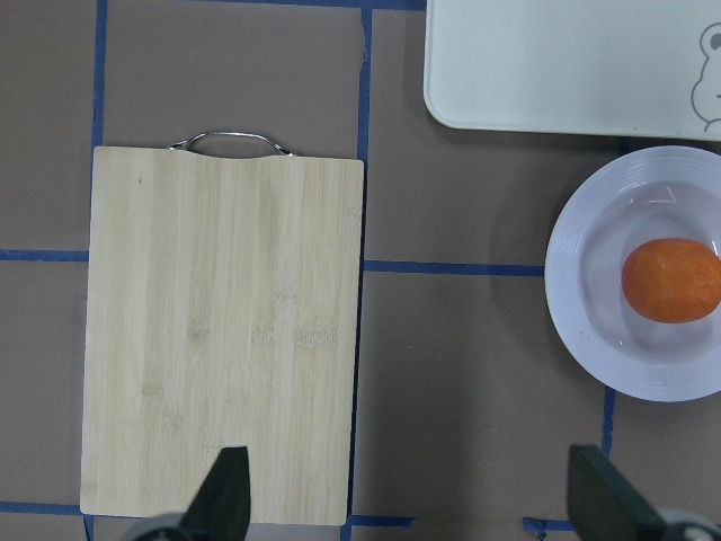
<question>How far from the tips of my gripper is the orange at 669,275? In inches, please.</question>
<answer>Roughly 13.8in</answer>
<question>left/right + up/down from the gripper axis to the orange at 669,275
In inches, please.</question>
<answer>9.2in to the right, 1.1in up</answer>
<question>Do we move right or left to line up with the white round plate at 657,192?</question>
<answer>Right</answer>
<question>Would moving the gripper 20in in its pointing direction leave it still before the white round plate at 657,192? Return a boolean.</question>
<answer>False</answer>
